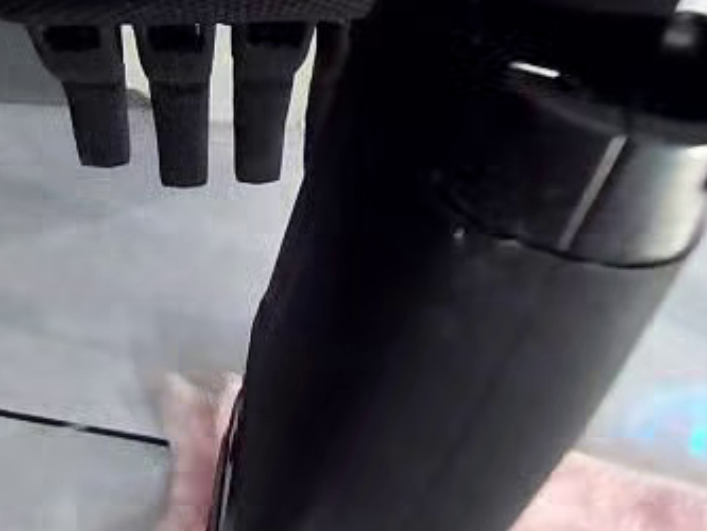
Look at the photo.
more distant: pixel (166, 120) or pixel (555, 455) = pixel (166, 120)
measured depth of pixel (400, 459) (centimeters) = 6.4
distance from pixel (400, 459) to pixel (141, 434) (centimeters) = 42.4
pixel (141, 434) farther than pixel (147, 1) by (centimeters) = 37.0
lens-to-pixel (357, 5) distance (centimeters) = 8.2
